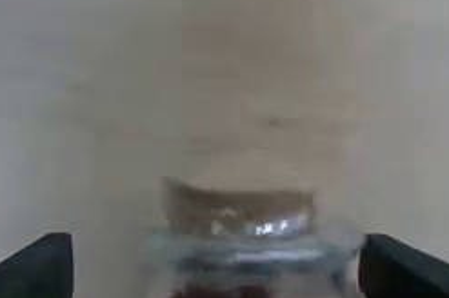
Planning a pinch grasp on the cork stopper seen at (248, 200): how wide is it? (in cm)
1.8 cm.

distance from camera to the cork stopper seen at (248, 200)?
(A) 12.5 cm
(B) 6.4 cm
A

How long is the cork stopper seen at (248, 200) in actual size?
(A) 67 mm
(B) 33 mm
B

